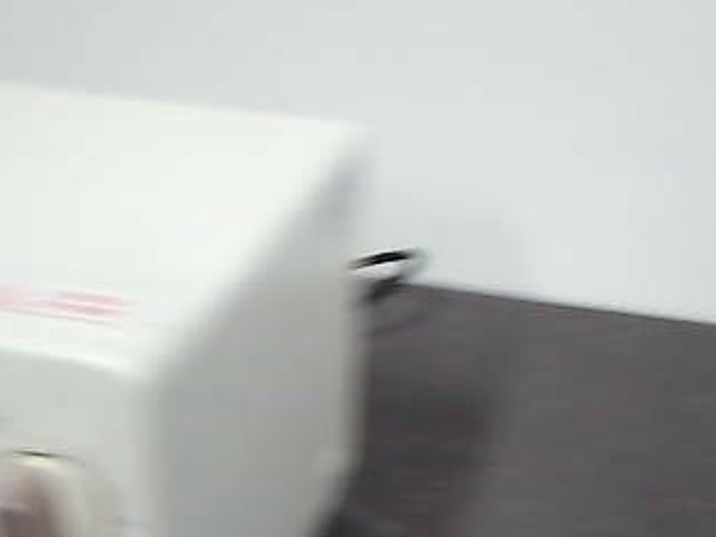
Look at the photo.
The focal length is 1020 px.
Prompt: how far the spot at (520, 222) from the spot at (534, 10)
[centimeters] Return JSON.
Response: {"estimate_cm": 14.3}

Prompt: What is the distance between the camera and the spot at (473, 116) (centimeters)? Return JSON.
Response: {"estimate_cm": 68.9}

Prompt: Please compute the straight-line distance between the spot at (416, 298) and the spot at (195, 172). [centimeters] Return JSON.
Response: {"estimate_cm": 37.9}

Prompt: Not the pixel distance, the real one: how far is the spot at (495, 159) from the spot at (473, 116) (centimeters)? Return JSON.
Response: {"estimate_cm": 3.3}

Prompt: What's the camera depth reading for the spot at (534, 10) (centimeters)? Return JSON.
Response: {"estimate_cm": 64.9}

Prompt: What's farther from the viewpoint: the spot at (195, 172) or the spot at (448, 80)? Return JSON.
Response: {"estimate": "spot at (448, 80)"}

